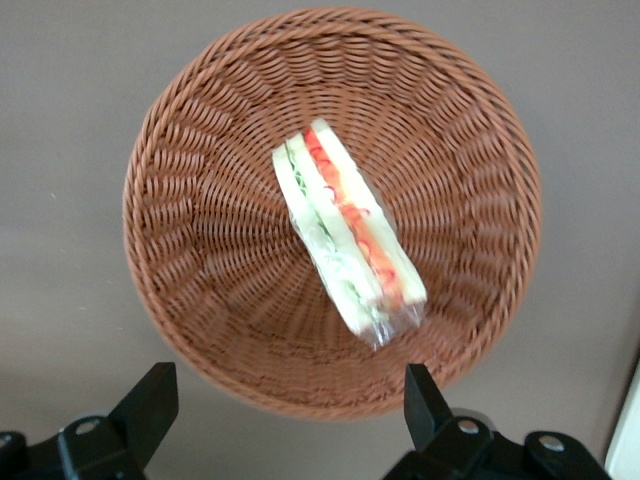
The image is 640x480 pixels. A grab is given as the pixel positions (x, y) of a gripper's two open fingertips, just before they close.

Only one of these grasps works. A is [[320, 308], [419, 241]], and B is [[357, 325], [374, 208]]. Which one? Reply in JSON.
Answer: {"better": "A", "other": "slips"}

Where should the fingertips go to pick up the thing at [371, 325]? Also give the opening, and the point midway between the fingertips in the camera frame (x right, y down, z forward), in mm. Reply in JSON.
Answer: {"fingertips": [[295, 291], [432, 231]], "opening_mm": 90, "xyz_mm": [24, 10, 234]}

